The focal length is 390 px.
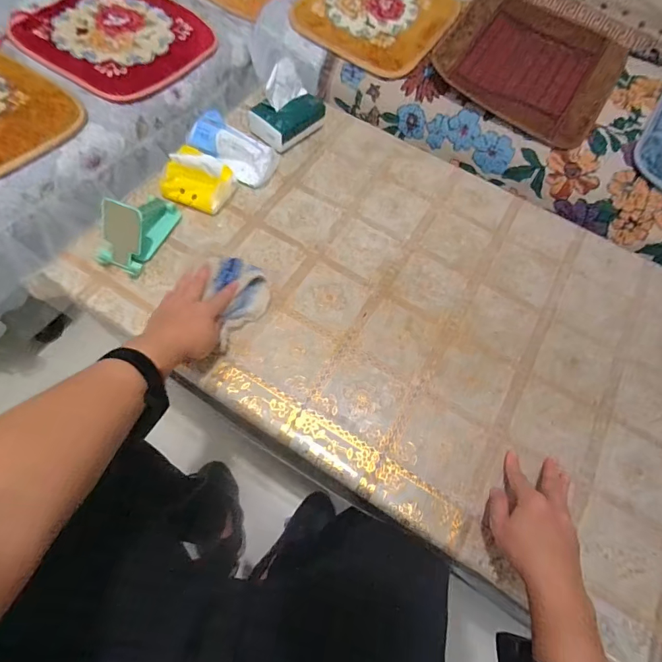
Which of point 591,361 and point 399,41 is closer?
point 591,361

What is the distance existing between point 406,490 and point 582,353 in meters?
0.340

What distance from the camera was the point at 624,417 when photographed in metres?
0.551

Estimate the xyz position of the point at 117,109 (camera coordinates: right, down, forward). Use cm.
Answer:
(-49.2, -51.1, 89.9)

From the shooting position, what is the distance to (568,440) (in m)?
0.529

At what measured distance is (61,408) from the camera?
30.7cm

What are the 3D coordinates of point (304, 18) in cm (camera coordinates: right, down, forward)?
(-7.2, -84.9, 105.6)

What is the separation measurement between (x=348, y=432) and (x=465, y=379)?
18.7 cm

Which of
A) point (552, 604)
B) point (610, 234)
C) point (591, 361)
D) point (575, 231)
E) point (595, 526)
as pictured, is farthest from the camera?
point (610, 234)

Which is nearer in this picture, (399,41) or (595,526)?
(595,526)

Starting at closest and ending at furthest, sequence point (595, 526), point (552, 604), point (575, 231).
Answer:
point (552, 604)
point (595, 526)
point (575, 231)

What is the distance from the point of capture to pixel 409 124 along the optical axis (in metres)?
1.027

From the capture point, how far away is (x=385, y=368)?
0.558 m

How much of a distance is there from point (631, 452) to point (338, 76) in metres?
1.062

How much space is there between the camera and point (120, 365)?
36.7 centimetres

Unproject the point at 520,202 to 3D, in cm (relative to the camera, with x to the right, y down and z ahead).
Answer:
(34.8, -23.7, 71.5)

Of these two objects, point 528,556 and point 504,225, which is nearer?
point 528,556

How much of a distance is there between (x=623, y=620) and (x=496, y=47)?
1211 mm

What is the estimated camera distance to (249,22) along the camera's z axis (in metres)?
1.087

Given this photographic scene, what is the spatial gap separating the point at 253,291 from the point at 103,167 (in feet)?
1.966

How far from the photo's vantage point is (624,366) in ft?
1.905

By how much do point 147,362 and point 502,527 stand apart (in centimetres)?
42.1

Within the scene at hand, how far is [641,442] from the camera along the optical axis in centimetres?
53.6
